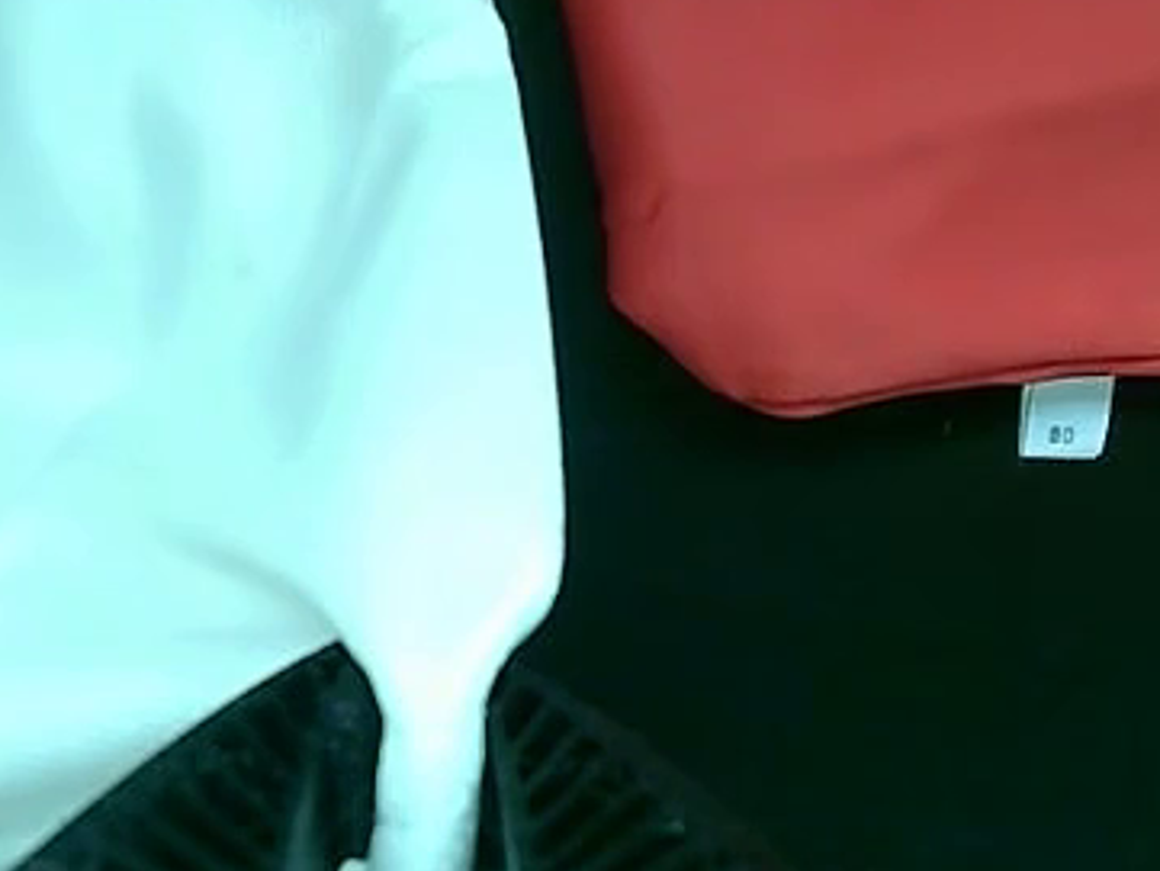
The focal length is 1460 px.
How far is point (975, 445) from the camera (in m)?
0.249
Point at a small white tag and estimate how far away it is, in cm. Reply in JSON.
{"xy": [1068, 416], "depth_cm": 24.8}
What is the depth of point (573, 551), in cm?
24.6
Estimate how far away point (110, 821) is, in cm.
10.6
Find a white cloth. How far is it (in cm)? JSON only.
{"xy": [4, 323], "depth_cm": 20.5}
